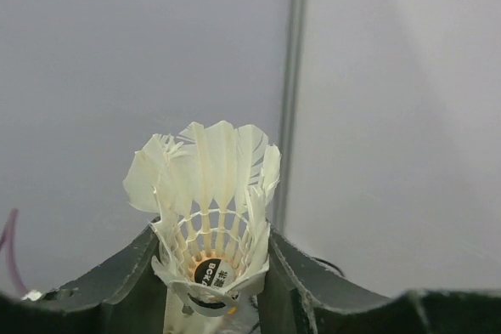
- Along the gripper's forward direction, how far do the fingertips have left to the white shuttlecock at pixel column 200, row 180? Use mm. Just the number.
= 26
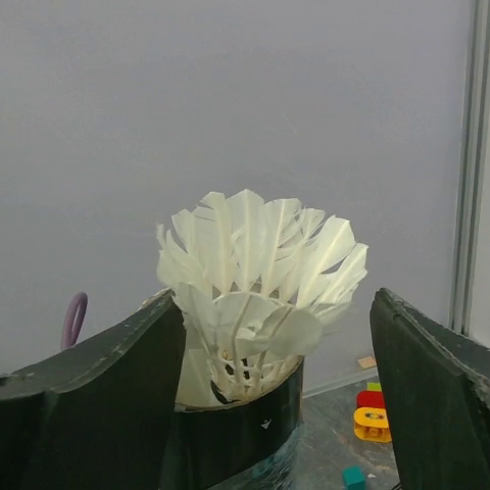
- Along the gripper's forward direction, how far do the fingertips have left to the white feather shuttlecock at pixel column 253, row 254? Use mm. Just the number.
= 29
